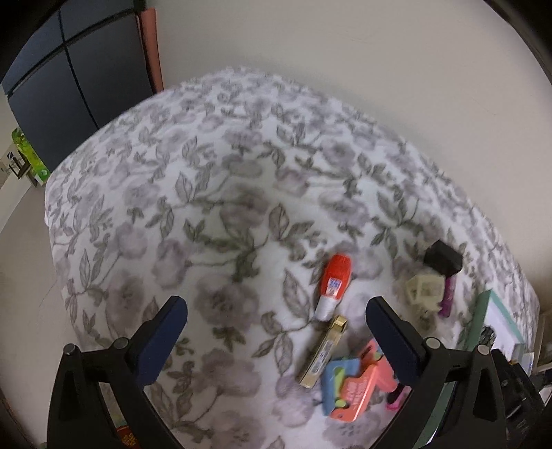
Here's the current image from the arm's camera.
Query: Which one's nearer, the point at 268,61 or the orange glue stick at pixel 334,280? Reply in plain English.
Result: Between the point at 268,61 and the orange glue stick at pixel 334,280, the one that comes first in depth is the orange glue stick at pixel 334,280.
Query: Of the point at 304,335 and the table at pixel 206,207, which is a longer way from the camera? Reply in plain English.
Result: Between the point at 304,335 and the table at pixel 206,207, the greater distance from the camera belongs to the table at pixel 206,207.
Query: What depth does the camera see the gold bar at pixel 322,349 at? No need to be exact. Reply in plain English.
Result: The z-distance from the camera to the gold bar at pixel 322,349 is 18 cm.
